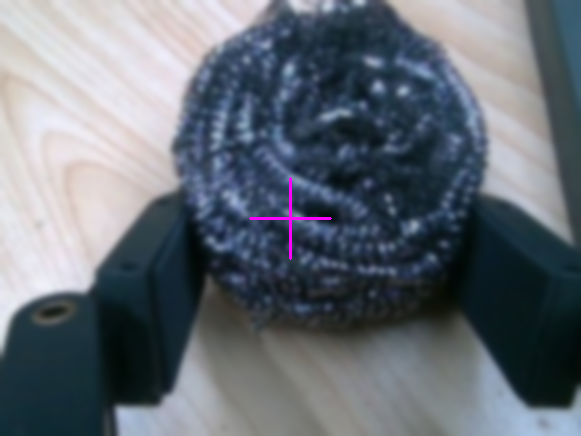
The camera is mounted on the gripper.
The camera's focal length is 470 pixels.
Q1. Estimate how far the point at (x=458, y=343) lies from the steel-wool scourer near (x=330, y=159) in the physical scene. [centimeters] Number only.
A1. 5.3

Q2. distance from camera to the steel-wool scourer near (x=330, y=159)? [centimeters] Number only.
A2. 7.9

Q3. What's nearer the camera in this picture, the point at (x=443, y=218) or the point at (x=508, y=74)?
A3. point at (x=443, y=218)

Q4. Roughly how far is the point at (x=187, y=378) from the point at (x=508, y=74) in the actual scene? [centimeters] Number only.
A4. 12.2

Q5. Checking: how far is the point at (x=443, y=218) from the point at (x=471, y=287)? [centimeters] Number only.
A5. 1.4

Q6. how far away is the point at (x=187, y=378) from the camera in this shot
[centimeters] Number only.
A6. 10.1

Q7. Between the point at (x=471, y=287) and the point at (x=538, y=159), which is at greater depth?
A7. point at (x=538, y=159)

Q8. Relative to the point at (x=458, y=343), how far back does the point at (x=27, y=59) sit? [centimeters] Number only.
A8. 4.8

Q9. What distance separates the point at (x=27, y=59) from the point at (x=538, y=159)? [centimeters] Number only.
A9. 15.8

